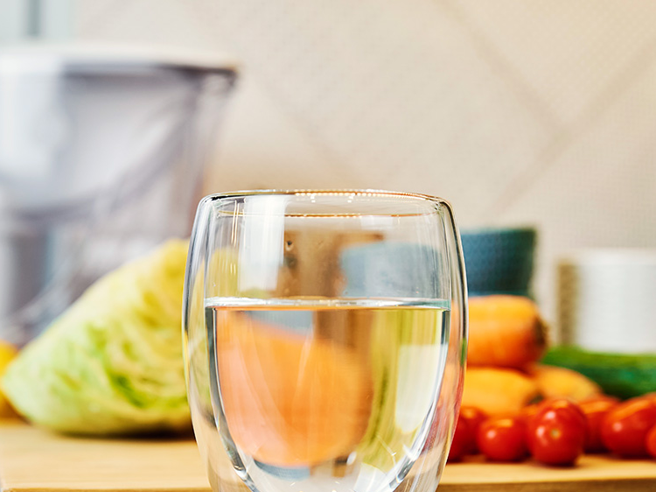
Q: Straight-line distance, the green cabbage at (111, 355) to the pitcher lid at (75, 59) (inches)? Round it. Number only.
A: 7
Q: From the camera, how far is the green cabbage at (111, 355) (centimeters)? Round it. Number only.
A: 66
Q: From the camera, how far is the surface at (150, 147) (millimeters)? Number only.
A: 765
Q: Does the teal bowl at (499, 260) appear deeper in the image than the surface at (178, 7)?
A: no
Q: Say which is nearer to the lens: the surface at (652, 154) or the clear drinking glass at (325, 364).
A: clear drinking glass at (325, 364)
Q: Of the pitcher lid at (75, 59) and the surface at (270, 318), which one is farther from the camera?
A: pitcher lid at (75, 59)
